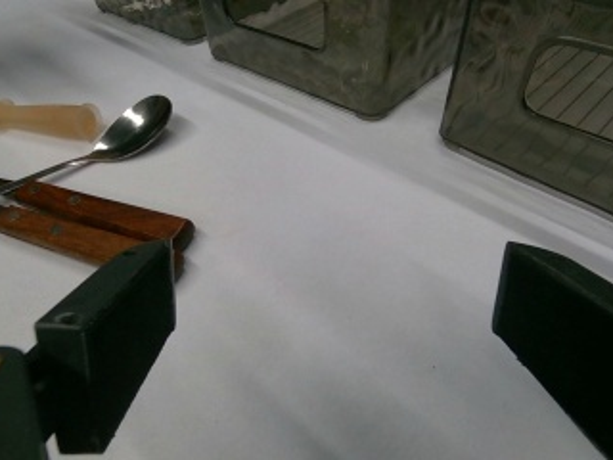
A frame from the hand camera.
For this image, determine the depth of pixel (171, 83). In millimetres, please.
278
does pixel (87, 248) sit further than 300 millimetres away from the lens
(yes/no)
No.
I'd like the distance from the camera to pixel (583, 202). In millimetres, please.
180
checking depth order, pixel (385, 41) or pixel (604, 79) nearer the camera?
pixel (385, 41)
Looking at this photo, what's the depth of pixel (610, 142), in millimetres?
160
